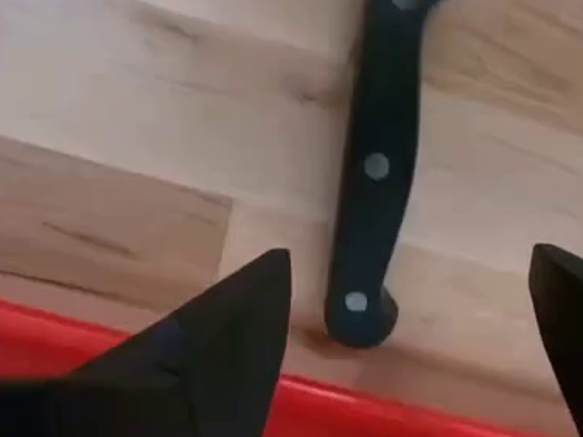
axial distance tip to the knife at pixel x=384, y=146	2 cm.
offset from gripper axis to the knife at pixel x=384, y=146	1 cm left and 2 cm up.
